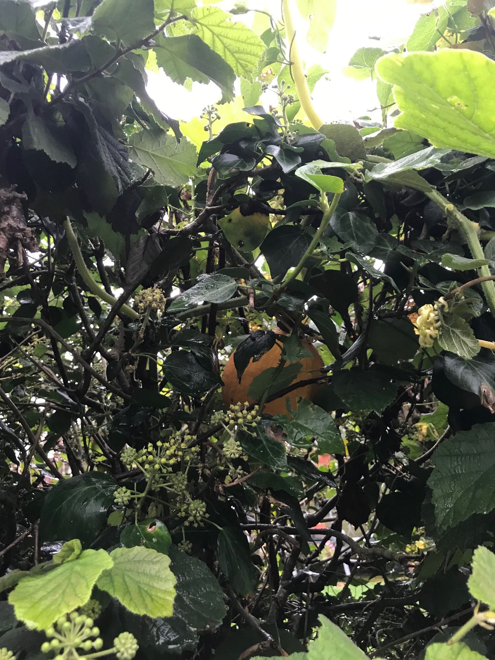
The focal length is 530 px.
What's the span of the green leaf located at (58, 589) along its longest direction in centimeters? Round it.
9 cm
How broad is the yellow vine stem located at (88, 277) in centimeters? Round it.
1 cm
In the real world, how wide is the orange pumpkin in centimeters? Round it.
16 cm
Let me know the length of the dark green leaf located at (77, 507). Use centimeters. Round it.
11 cm
